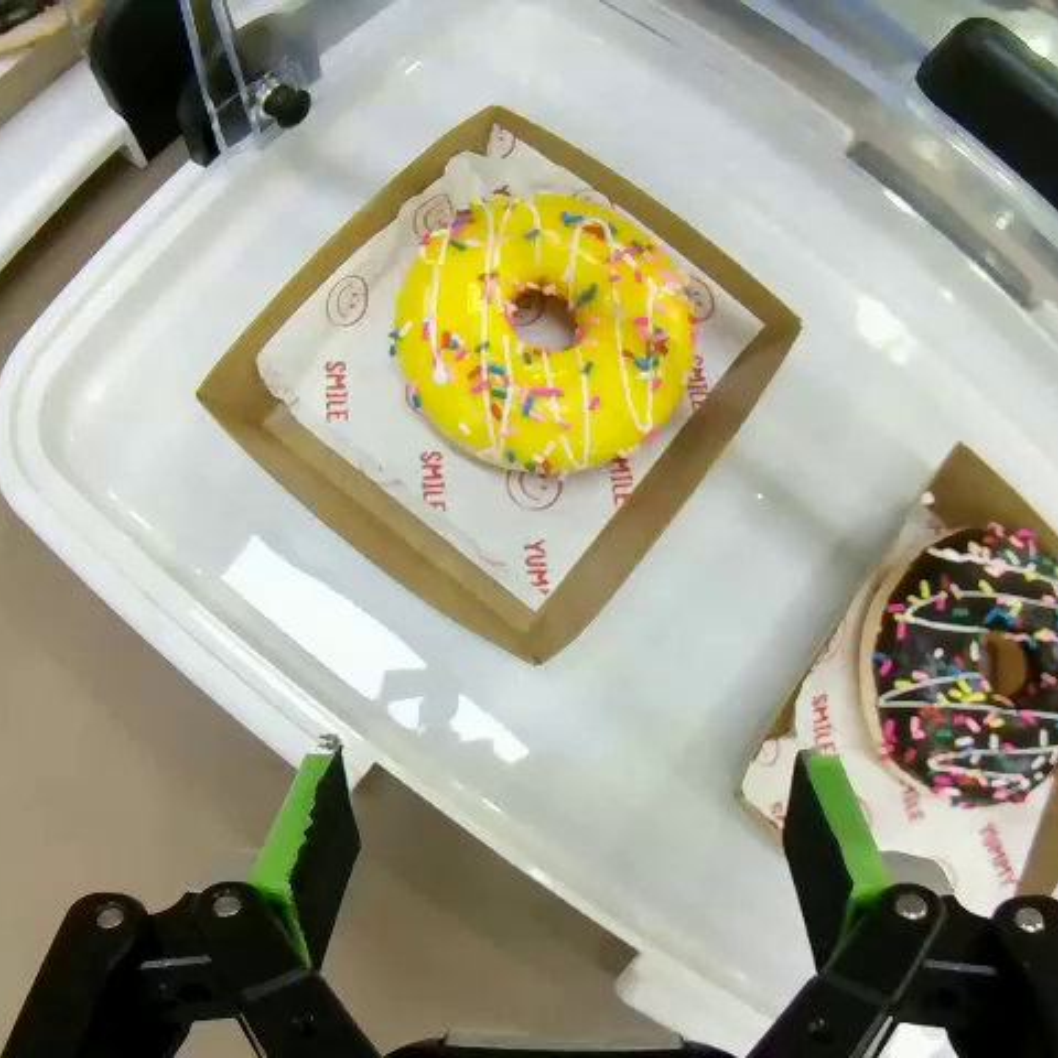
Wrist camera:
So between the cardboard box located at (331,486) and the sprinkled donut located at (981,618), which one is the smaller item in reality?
The sprinkled donut.
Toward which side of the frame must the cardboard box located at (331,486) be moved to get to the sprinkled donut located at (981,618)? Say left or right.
Right.
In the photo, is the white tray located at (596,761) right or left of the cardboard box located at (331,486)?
Right.
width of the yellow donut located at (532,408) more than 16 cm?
Nope.
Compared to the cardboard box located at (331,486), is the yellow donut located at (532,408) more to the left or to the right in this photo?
Right.
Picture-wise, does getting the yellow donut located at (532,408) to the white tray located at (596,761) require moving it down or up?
Down.
